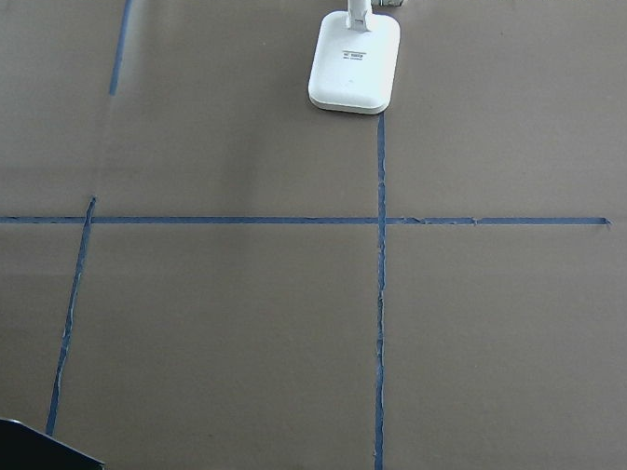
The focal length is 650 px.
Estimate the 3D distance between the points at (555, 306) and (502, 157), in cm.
23.6
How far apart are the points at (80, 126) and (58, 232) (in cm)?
16.8
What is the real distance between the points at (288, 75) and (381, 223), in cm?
28.6
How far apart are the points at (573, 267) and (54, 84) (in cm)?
80.8
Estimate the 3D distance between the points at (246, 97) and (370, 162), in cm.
21.9
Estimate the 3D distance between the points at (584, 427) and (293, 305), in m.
0.398
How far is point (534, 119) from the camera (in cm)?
96.6
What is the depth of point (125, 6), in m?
1.026
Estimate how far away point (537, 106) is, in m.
0.974
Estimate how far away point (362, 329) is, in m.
0.840
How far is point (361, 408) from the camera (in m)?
0.807
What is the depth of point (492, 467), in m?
0.788
